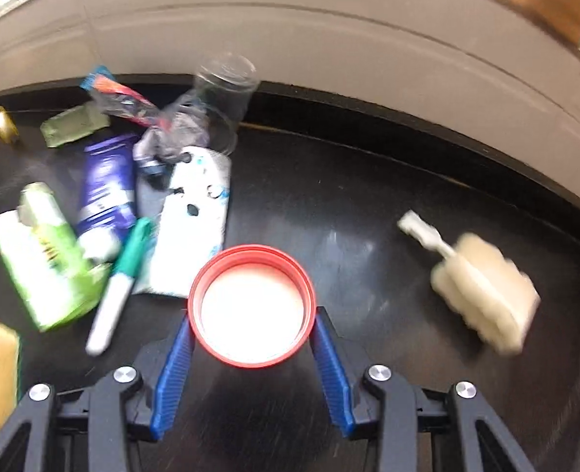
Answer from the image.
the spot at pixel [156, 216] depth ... 8.2 in
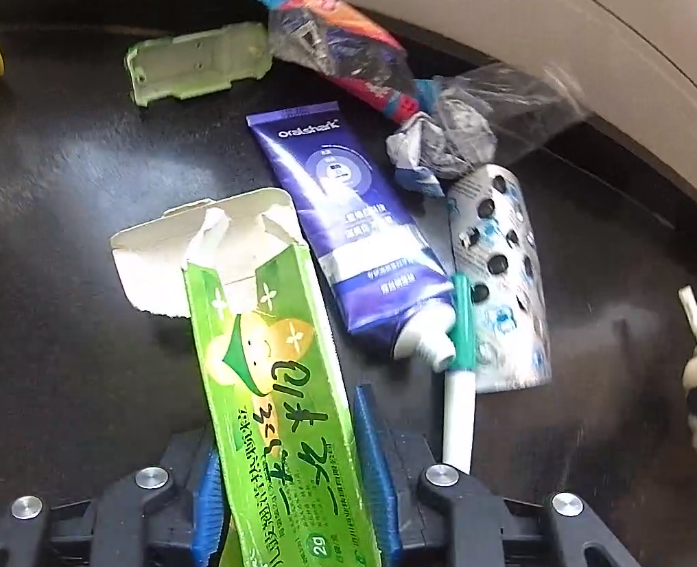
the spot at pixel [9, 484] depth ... 4.2 in
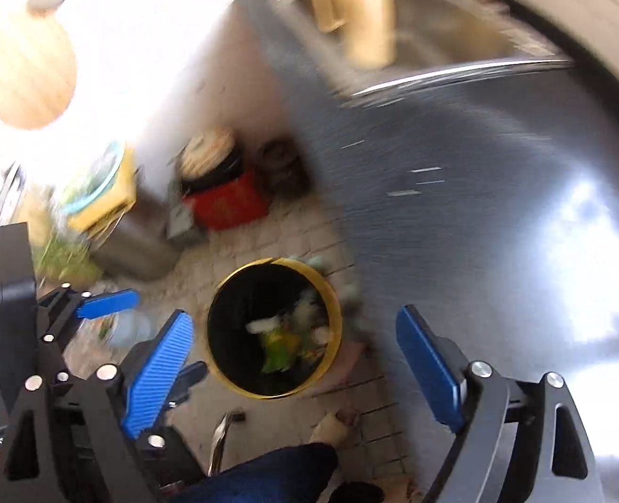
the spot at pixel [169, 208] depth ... 43.4 in
